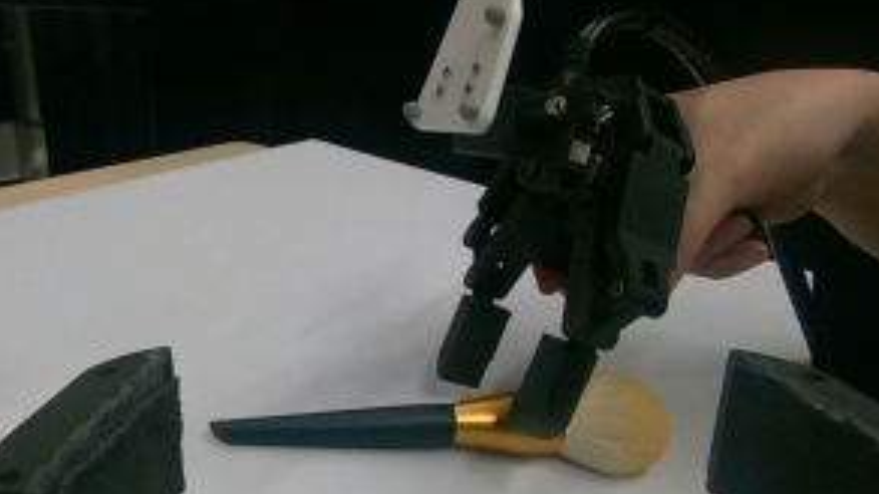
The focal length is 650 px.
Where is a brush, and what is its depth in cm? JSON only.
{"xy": [615, 438], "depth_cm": 26.3}
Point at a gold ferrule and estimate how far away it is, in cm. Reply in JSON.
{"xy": [483, 435], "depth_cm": 26.6}
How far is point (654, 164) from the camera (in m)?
0.220
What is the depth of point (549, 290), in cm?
28.9
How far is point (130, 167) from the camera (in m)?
0.616
